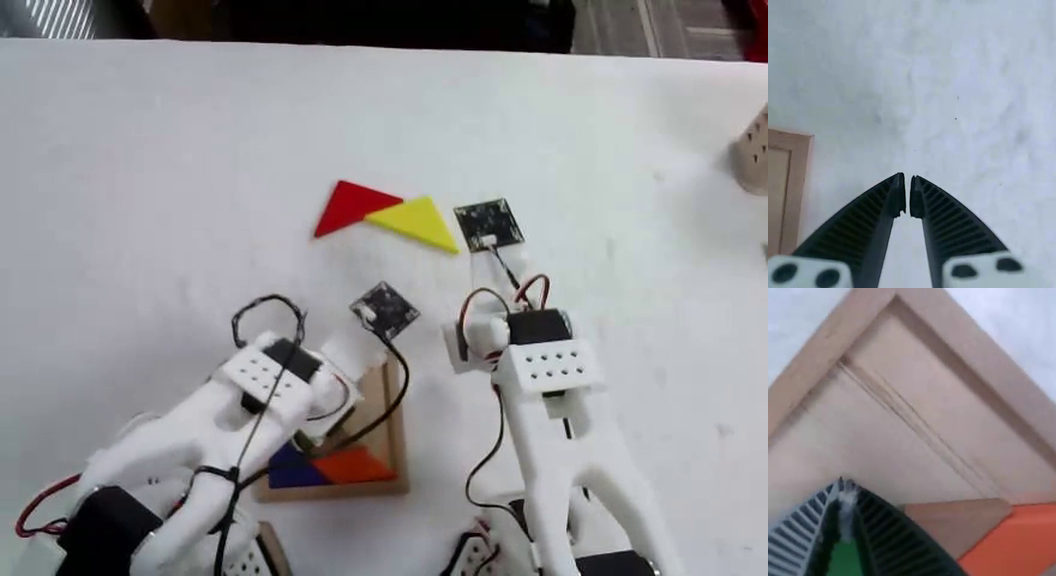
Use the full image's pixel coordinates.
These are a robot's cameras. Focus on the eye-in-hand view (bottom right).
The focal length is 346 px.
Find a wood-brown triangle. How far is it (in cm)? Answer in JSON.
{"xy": [955, 521], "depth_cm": 12.1}
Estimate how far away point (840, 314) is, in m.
0.104
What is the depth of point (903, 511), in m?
0.127
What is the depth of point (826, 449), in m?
0.120
